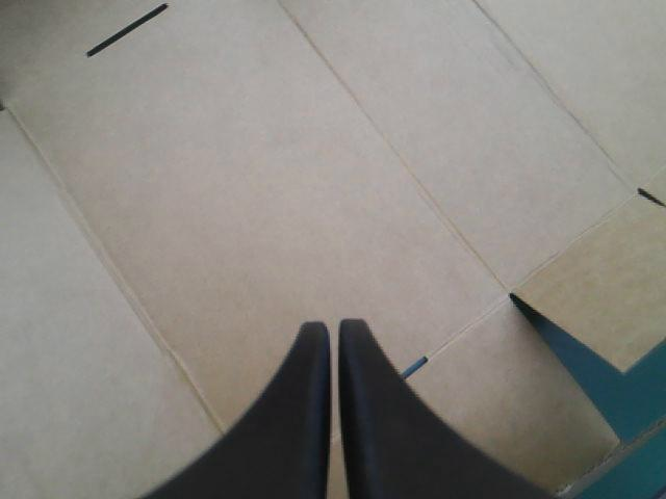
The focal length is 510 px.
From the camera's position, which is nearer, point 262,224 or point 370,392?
point 370,392

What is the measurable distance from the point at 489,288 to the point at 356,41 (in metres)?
0.18

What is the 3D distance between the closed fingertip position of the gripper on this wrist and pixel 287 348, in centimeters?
19.2

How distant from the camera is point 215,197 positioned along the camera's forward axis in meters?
0.32

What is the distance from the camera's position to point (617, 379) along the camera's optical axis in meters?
0.30

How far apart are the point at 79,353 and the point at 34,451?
0.188 ft

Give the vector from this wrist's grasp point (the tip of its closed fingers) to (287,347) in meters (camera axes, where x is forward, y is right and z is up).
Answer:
(0.185, -0.026, -0.042)

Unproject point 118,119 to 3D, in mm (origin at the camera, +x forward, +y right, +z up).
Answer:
(330, -134, 67)

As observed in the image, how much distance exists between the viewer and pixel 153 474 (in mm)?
292

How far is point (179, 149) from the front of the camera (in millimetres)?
326

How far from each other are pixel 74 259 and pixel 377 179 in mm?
191

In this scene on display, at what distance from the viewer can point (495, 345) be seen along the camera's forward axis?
30.4cm

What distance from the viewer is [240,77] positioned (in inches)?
13.22

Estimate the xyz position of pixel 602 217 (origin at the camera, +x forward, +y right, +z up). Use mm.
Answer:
(316, 166, 4)

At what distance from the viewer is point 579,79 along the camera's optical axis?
13.21 inches

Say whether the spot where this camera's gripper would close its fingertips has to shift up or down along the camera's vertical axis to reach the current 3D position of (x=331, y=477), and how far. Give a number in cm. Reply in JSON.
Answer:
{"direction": "down", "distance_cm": 11.3}

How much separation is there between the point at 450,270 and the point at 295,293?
9.5 cm

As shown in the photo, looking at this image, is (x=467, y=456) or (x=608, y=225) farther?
(x=608, y=225)

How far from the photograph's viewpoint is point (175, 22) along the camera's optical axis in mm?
343

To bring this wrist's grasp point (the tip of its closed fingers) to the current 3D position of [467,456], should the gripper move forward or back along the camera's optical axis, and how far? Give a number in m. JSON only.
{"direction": "back", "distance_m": 0.054}

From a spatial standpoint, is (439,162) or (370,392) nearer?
(370,392)

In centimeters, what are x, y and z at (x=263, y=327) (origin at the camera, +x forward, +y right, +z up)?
(30.7, -3.9, -6.2)

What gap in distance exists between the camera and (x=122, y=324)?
1.006ft

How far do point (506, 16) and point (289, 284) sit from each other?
227mm

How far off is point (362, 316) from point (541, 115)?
0.17 meters
